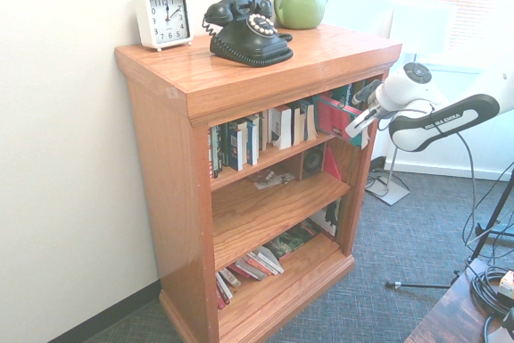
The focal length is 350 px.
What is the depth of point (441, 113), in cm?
75.3
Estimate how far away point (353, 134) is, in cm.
99.6
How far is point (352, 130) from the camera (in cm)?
99.4
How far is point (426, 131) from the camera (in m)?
0.79
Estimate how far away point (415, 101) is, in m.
0.88
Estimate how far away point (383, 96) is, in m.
0.92
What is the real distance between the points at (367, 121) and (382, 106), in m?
0.06
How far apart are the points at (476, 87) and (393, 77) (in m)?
0.20
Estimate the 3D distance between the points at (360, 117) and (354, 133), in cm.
5.2
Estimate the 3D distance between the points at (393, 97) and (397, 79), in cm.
5.3
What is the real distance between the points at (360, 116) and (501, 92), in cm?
35.4
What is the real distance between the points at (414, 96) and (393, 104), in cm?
5.5
